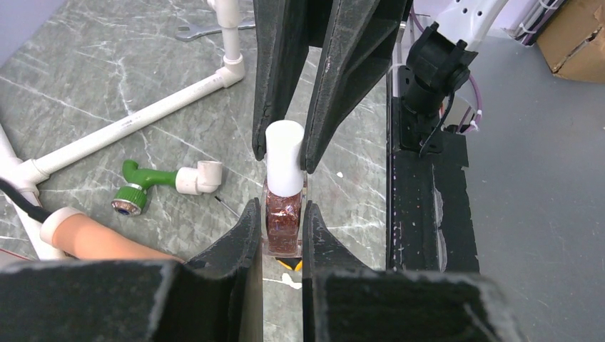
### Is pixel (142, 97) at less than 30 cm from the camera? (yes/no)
No.

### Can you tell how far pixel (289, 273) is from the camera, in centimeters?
Approx. 40.0 cm.

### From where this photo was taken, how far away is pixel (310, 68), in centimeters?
Approx. 59.7 cm.

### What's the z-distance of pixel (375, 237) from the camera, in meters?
Approx. 0.431 m.

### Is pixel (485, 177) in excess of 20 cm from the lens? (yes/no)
Yes.

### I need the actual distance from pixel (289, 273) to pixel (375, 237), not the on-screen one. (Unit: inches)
Approx. 5.1 in.

